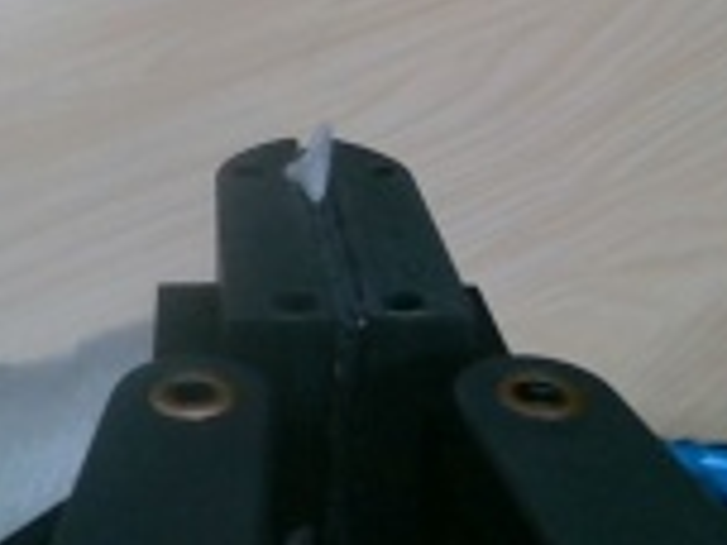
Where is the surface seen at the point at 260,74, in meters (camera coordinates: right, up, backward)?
(-0.044, 0.084, -0.432)

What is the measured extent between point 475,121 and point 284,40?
9.0 centimetres

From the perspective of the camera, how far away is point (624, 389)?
41.6 centimetres

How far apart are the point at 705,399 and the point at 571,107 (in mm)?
137

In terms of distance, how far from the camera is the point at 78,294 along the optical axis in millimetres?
361

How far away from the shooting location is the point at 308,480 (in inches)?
3.39

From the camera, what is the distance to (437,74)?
463 millimetres

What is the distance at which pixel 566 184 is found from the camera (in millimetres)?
456

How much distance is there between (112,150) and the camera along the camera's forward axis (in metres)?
0.392

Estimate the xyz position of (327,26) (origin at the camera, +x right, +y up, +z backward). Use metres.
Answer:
(-0.016, 0.109, -0.456)

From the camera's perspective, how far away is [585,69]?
49.2cm

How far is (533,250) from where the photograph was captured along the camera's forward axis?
0.433m

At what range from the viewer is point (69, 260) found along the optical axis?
0.365m

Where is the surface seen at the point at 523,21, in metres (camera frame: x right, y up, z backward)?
(0.074, 0.119, -0.496)

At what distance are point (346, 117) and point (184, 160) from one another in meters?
0.075
